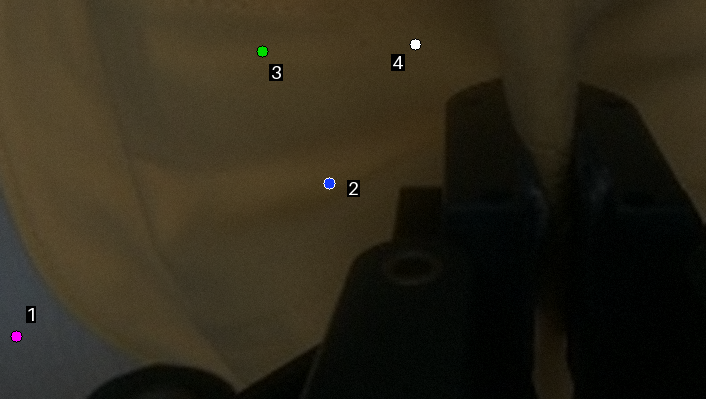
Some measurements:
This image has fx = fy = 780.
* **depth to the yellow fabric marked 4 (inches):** 4.9
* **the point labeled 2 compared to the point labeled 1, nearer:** point labeled 2
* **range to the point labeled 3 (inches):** 5.2
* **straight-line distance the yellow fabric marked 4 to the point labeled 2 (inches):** 1.2
